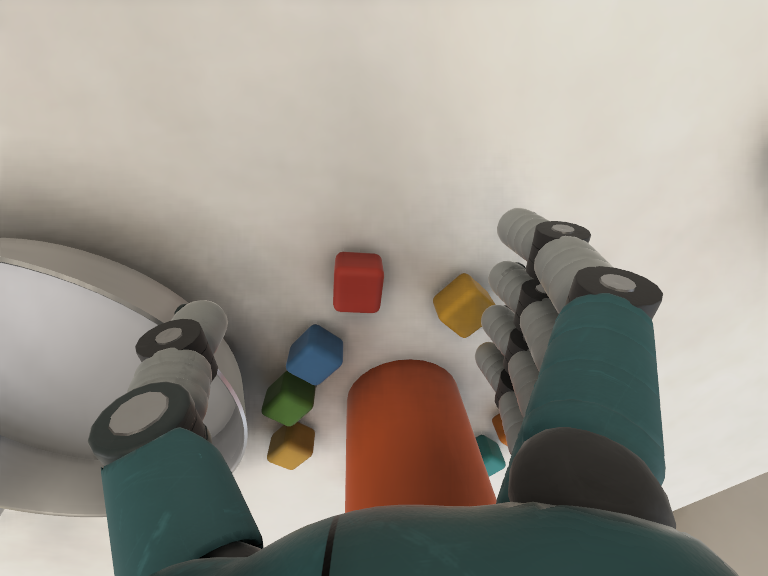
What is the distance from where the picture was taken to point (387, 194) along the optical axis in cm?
15.5

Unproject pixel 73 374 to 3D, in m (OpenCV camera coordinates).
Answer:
(-0.181, 0.050, 0.191)

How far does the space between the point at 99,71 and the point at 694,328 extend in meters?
0.35

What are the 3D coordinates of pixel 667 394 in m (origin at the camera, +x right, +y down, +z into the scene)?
(0.223, 0.084, 0.258)

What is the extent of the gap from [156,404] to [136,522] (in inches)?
1.18

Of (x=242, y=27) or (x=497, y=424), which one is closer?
(x=242, y=27)

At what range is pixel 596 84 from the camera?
0.450 feet

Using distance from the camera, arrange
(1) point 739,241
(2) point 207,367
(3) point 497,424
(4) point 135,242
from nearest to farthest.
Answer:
(2) point 207,367, (4) point 135,242, (1) point 739,241, (3) point 497,424

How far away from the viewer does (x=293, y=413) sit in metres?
0.20

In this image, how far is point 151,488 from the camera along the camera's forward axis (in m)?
0.07

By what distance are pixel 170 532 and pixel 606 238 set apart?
0.694 ft

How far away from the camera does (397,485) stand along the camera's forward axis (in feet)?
0.49

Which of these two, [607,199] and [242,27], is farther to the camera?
[607,199]

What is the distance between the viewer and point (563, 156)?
15.2 centimetres

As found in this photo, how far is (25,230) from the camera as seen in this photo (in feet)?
0.49

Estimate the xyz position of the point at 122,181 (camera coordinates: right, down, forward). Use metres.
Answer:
(-0.114, -0.046, 0.142)

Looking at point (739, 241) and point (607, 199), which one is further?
point (739, 241)

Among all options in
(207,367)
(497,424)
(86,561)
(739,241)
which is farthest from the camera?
(86,561)

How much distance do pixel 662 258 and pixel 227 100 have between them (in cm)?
23.6

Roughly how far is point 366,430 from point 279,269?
0.10 m

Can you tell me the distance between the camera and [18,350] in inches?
7.04

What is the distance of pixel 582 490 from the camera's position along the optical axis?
3.9 cm

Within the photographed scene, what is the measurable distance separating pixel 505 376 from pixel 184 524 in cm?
12.2
